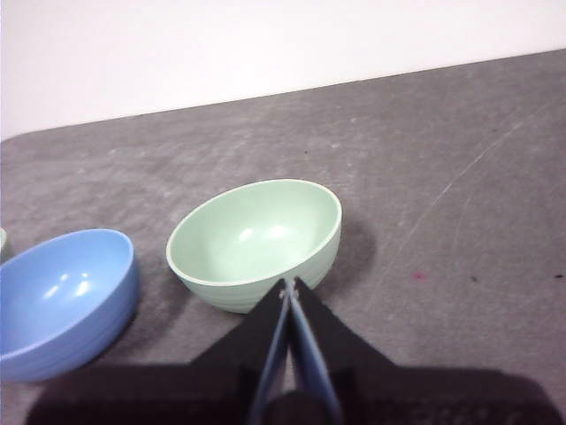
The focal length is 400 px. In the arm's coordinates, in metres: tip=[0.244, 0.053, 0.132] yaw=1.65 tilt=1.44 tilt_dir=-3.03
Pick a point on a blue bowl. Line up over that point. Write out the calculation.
Blue bowl: at (62, 297)
Where the gripper would land: below the picture
Error right in the picture ≈ -0.223 m
Error up in the picture ≈ 0.167 m
Picture right, in the arm's axes = (cos(yaw), sin(yaw)) = (cos(1.65), sin(1.65)) = (-0.079, 0.997)
Picture up, in the arm's axes = (-sin(yaw), cos(yaw)) = (-0.997, -0.079)
Move = error right × picture right + error up × picture up = -0.223 × (-0.079, 0.997) + 0.167 × (-0.997, -0.079) = (-0.149, -0.236) m
New position = tip + move = (0.244, 0.053) + (-0.149, -0.236) = (0.095, -0.183) m
Length of the move = √((-0.149)² + (-0.236)²) = 0.279 m
Lined up before moving (within 0.02 m)? 0.279 ≥ 0.02, so no
